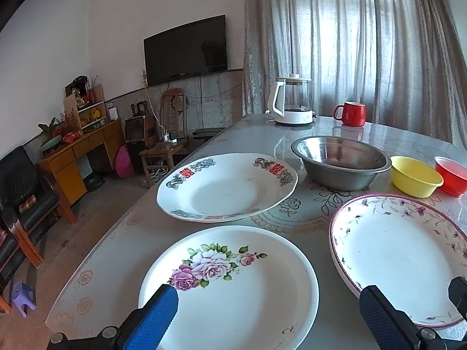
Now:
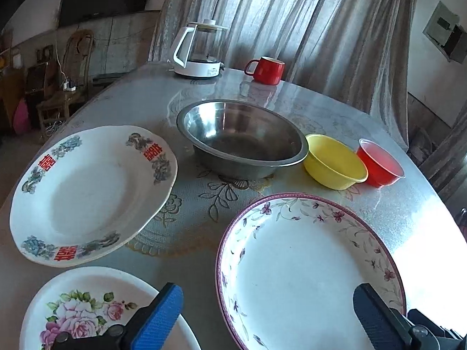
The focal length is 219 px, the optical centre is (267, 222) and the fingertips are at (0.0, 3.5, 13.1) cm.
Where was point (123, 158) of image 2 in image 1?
[252, 175]
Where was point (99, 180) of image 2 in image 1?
[234, 188]
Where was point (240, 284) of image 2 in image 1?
[346, 249]
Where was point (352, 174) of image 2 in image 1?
[431, 180]
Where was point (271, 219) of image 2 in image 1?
[368, 212]
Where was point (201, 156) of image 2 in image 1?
[312, 174]
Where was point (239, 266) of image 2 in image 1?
[346, 238]
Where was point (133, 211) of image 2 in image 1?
[266, 202]
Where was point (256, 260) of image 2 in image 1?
[359, 237]
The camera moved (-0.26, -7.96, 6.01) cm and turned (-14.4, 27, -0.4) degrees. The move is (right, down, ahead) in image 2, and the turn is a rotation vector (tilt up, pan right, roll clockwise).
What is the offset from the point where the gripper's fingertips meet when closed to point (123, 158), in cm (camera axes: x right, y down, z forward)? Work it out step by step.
Match in image 1: (252, 175)
Lens distortion: too large to triangulate
Depth ~ 20.1 cm
Right of the camera ~ -16.3 cm
Down from the camera ~ -7.3 cm
Offset = (right, down, depth) - fingertips = (-16.3, -7.3, 20.1) - (0.0, 3.5, 13.1) = (-16.3, -10.8, 7.0) cm
Between the fingers? no
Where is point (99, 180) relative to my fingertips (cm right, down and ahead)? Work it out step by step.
Match in image 1: (234, 188)
Lens distortion: too large to triangulate
Depth ~ 18.5 cm
Right of the camera ~ -18.5 cm
Down from the camera ~ -4.7 cm
Offset = (right, down, depth) - fingertips = (-18.5, -4.7, 18.5) - (0.0, 3.5, 13.1) = (-18.5, -8.2, 5.4) cm
Between the fingers? no
